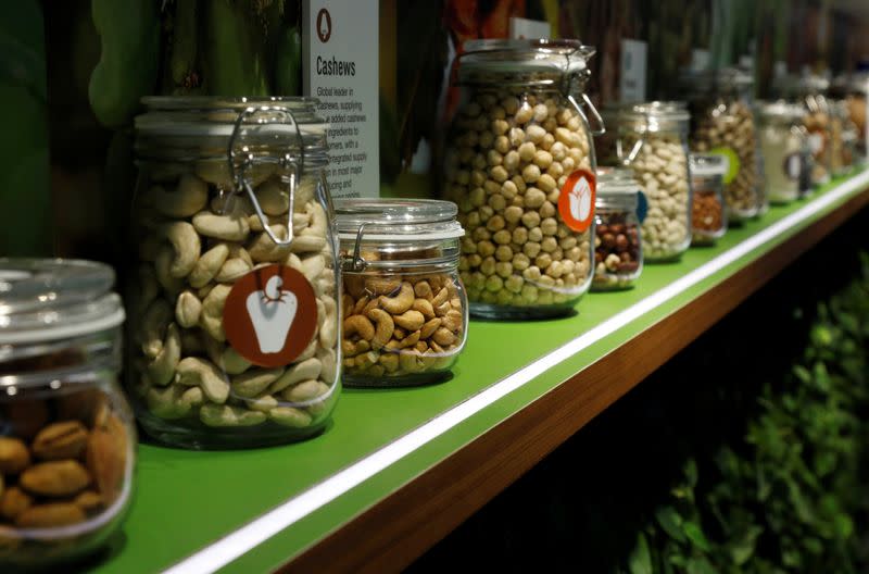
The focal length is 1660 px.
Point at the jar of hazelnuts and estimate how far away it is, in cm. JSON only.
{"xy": [524, 175], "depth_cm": 118.9}
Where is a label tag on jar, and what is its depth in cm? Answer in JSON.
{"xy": [271, 315], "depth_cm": 87.7}
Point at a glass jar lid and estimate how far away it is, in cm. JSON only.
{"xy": [524, 59], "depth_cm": 121.5}
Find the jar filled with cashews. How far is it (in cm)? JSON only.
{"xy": [231, 274], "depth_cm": 87.3}
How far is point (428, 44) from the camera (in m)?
1.28
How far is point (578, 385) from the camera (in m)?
1.05
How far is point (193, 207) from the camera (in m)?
0.88
